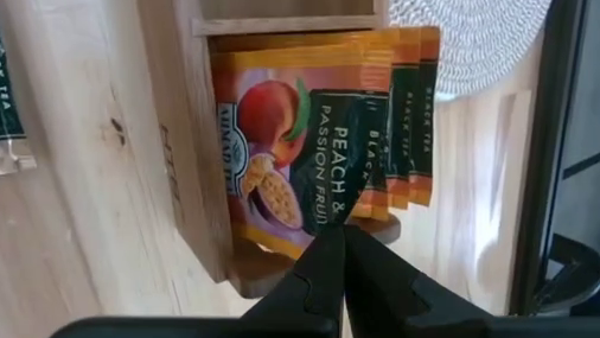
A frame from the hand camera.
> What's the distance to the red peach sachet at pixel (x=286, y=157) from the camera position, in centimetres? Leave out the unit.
11.9
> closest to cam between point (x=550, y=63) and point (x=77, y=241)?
point (x=77, y=241)
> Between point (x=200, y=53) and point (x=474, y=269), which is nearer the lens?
point (x=200, y=53)
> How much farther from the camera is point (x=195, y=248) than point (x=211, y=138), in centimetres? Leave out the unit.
3.1
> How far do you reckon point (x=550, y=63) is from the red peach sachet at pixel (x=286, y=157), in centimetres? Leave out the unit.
27.2
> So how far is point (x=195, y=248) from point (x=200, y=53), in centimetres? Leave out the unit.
7.5
